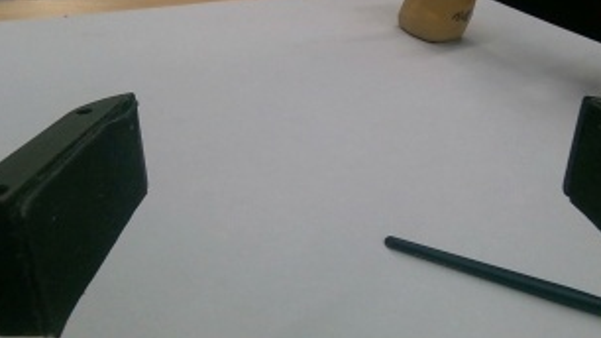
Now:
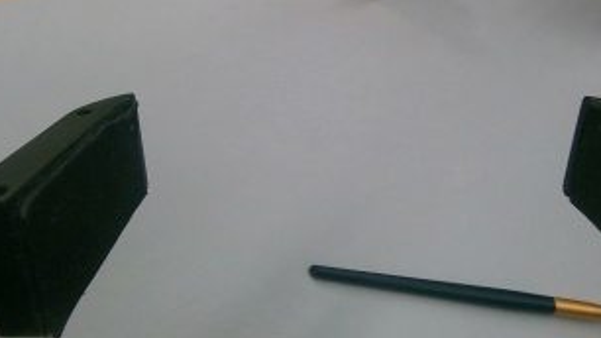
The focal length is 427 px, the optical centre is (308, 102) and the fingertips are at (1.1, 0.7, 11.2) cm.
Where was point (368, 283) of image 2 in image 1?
[439, 260]
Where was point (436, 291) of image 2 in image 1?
[502, 277]
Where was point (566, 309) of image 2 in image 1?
out of view
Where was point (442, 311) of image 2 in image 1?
[507, 295]
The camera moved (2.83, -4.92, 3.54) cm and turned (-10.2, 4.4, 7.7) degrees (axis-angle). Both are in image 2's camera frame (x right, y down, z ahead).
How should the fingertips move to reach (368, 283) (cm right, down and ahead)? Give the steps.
Match in image 1: (439, 260)
Lens distortion: small
Without the rotation = (439, 260) rotated by (10.2, -4.4, -7.7) degrees = (413, 161)
Disparity in y = 161 - 283 = -122 px
Pixels from centre = 161 - 102 = 59 px
Depth = (focal length * move down - pixels from centre * move ahead) / disparity = (427 * (-4.92) - 59 * 3.54) / (-122) = (-2100.84 - 208.86) / (-122) = -2309.7 / (-122) = 18.9 cm
Right of the camera = (x - centre x) * depth / focal length = (368 - 308) * 18.9 / 427 = 2.7 cm
Down from the camera = (y - centre y) * depth / focal length = (283 - 102) * 18.9 / 427 = 8.0 cm
From the fingertips = (right, down, depth) - fingertips = (2.7, 8.0, 18.9) - (1.1, 0.7, 11.2) = (1.6, 7.3, 7.7) cm
Is that point where the fingertips would close? no
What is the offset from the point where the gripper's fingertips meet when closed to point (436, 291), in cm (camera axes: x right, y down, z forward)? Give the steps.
Match in image 1: (502, 277)
Lens distortion: small
Without the rotation = (502, 277) rotated by (10.2, -4.4, -7.7) degrees = (470, 167)
Disparity in y = 167 - 291 = -124 px
Pixels from centre = 167 - 102 = 65 px
Depth = (focal length * move down - pixels from centre * move ahead) / disparity = (427 * (-4.92) - 65 * 3.54) / (-124) = (-2100.84 - 230.1) / (-124) = -2330.94 / (-124) = 18.8 cm
Right of the camera = (x - centre x) * depth / focal length = (436 - 308) * 18.8 / 427 = 5.6 cm
Down from the camera = (y - centre y) * depth / focal length = (291 - 102) * 18.8 / 427 = 8.3 cm
From the fingertips = (right, down, depth) - fingertips = (5.6, 8.3, 18.8) - (1.1, 0.7, 11.2) = (4.5, 7.6, 7.6) cm
Is that point where the fingertips would close? no
